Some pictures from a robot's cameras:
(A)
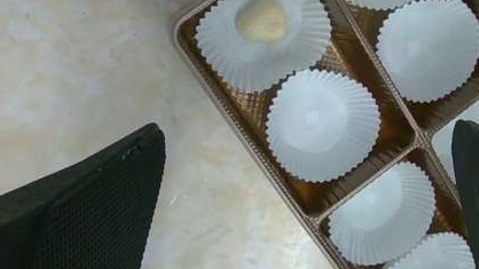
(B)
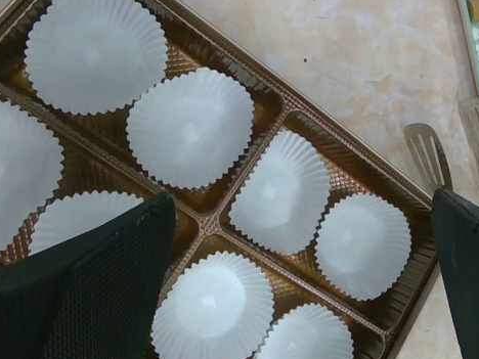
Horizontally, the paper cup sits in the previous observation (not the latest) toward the right.
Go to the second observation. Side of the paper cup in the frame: left.
